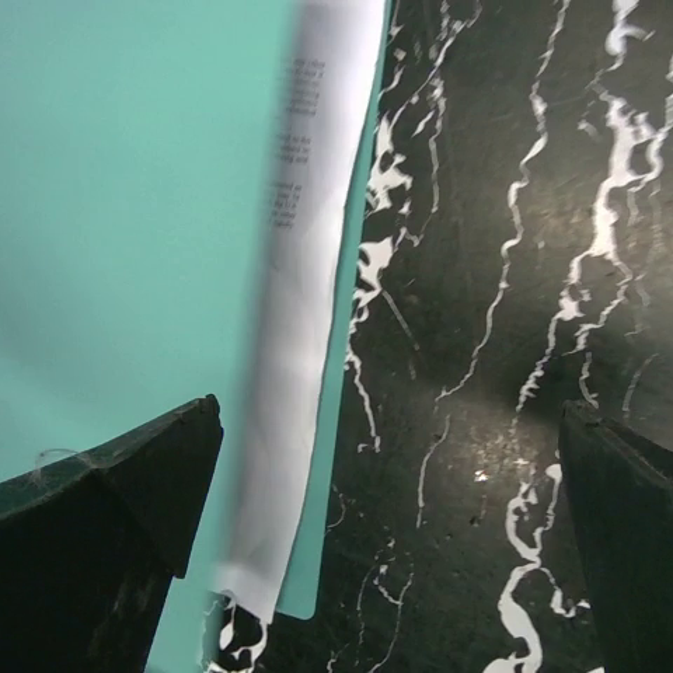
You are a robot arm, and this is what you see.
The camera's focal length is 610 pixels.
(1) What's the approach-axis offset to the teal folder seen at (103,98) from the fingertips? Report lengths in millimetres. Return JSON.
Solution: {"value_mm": 209}
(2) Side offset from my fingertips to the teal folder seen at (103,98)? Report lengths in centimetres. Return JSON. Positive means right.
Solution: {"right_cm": -14.7}
